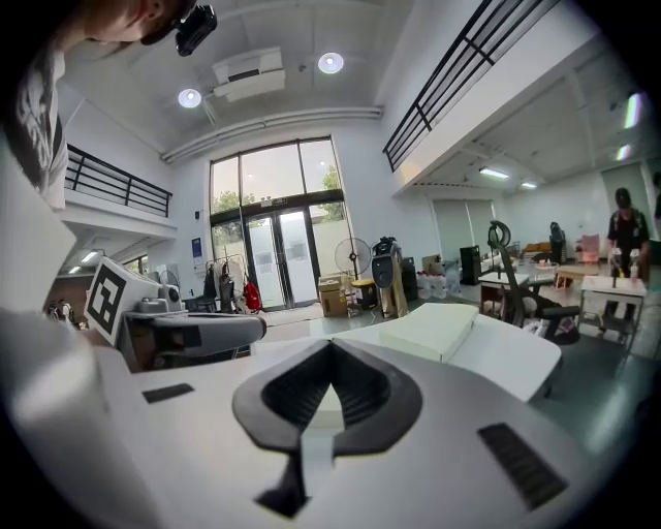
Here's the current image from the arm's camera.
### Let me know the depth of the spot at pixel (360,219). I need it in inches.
Somewhere near 133 in.

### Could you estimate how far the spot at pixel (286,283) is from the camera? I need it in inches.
About 139 in.

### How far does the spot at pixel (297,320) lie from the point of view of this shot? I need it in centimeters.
Somewhere near 278 cm.

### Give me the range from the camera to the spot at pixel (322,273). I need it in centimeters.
362 cm.

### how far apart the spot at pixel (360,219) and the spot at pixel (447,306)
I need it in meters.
Approximately 3.06 m.

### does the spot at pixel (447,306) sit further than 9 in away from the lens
yes

